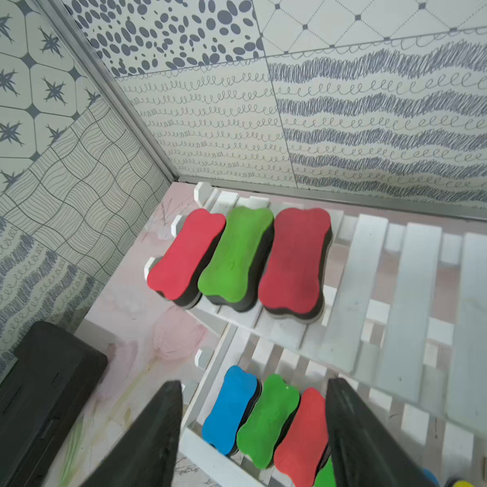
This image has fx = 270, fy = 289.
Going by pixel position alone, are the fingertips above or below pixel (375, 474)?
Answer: The fingertips appear above pixel (375, 474) in the picture.
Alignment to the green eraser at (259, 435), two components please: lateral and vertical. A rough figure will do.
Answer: 1 centimetre to the right, then 18 centimetres down.
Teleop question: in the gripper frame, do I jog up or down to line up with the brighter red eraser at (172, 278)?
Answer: Shift down.
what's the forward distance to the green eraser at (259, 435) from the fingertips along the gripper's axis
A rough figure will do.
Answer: 9 centimetres.
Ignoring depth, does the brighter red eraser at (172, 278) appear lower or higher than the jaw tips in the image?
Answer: In the image, the brighter red eraser at (172, 278) appears higher than the jaw tips.
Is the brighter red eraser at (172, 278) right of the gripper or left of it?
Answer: Left.
